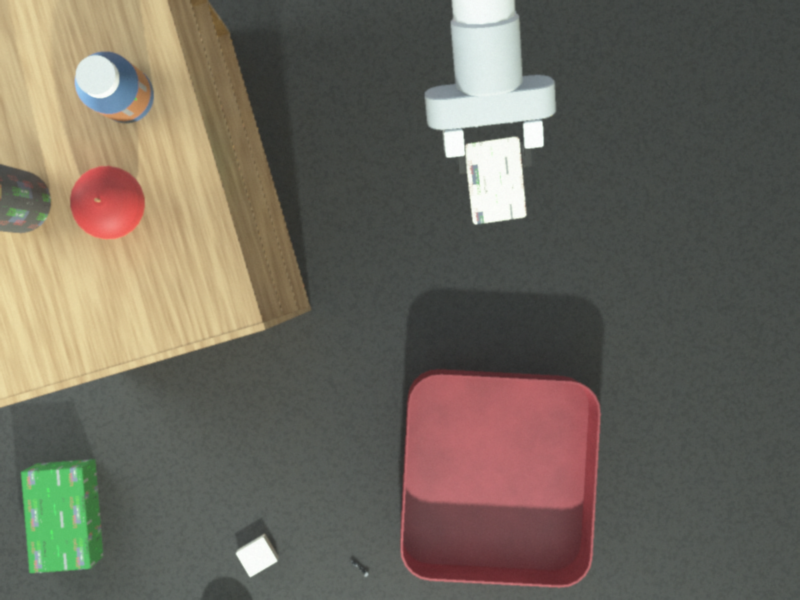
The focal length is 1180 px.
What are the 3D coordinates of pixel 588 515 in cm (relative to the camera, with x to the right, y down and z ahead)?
(23.8, 27.2, 148.7)

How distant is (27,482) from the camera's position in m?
1.468

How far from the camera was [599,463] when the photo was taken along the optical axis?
1534 mm

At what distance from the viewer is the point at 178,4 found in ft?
3.828

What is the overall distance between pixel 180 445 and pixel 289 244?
0.298 m

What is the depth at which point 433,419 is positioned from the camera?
5.017 feet

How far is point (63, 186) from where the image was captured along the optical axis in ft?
3.270

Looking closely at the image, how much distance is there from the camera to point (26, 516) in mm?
1469

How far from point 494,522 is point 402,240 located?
0.386 m

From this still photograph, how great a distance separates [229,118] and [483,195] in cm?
33.6

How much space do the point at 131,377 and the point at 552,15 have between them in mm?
720

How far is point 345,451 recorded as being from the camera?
60.36 inches

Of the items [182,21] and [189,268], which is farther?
[182,21]

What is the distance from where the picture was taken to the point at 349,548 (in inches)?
60.47

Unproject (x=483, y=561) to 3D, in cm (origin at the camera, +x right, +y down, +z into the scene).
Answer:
(10.9, 34.1, 153.3)

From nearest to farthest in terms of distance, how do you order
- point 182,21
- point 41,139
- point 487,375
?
point 41,139
point 182,21
point 487,375

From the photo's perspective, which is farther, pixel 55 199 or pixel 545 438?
pixel 545 438

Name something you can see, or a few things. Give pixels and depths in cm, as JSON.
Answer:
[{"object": "bin", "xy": [499, 478], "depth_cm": 153.1}, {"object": "block", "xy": [257, 555], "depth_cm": 151.5}]
